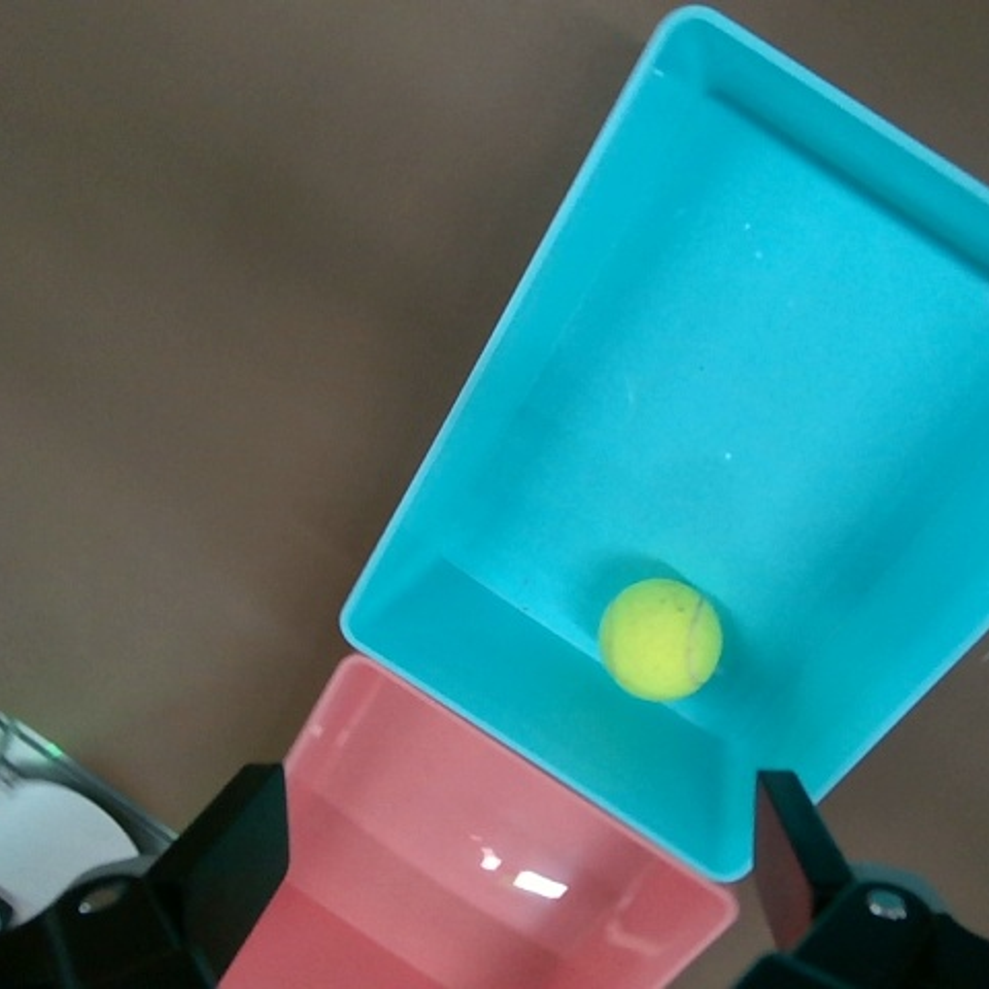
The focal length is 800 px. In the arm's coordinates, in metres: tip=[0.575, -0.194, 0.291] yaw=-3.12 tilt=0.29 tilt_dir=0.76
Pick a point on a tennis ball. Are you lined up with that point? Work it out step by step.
Tennis ball: pixel (660, 637)
Where the gripper would land: (671, 444)
Offset right in the picture ~ 0.002 m
Offset up in the picture ~ -0.088 m
Picture right, in the arm's axes = (cos(yaw), sin(yaw)) = (cos(-3.12), sin(-3.12)) = (-1.000, -0.022)
Picture up, in the arm's axes = (-sin(yaw), cos(yaw)) = (0.022, -1.000)
Move = offset right * picture right + offset up * picture up = 0.002 * (-1.000, -0.022) + (-0.088) * (0.022, -1.000) = (-0.004, 0.088) m
Target = tip + move = (0.575, -0.194) + (-0.004, 0.088) = (0.571, -0.106) m
Distance to move = sqrt((-0.004)**2 + 0.088**2) = 0.088 m
Lined up (within 0.02 m)? 0.088 >= 0.02, so no
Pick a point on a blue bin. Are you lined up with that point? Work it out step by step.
Blue bin: pixel (792, 376)
Where the gripper would land: (671, 444)
Offset right in the picture ~ 0.062 m
Offset up in the picture ~ 0.040 m
Picture right, in the arm's axes = (cos(yaw), sin(yaw)) = (cos(-3.12), sin(-3.12)) = (-1.000, -0.022)
Picture up, in the arm's axes = (-sin(yaw), cos(yaw)) = (0.022, -1.000)
Move = offset right * picture right + offset up * picture up = 0.062 * (-1.000, -0.022) + 0.040 * (0.022, -1.000) = (-0.061, -0.041) m
Target = tip + move = (0.575, -0.194) + (-0.061, -0.041) = (0.514, -0.235) m
Distance to move = sqrt((-0.061)**2 + (-0.041)**2) = 0.073 m
Lined up (within 0.02 m)? 0.073 >= 0.02, so no
